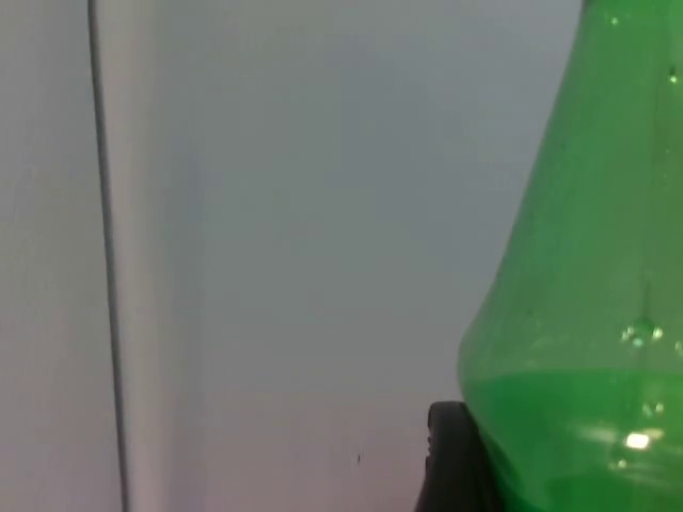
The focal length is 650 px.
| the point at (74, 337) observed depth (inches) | 8.5 |
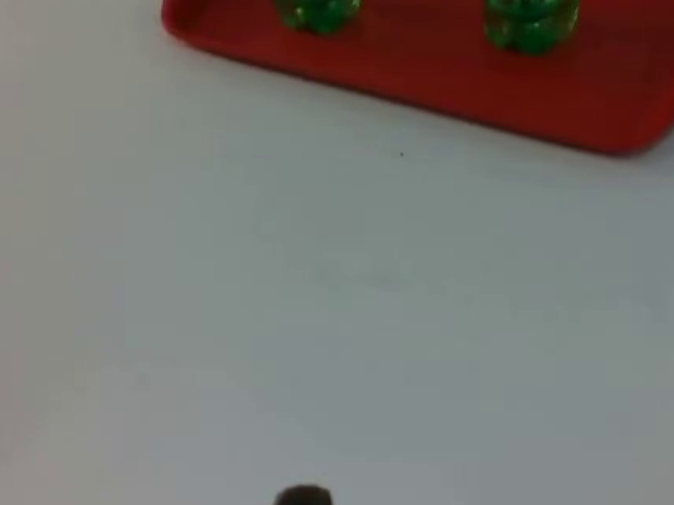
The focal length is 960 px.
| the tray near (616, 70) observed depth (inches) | 24.0 |
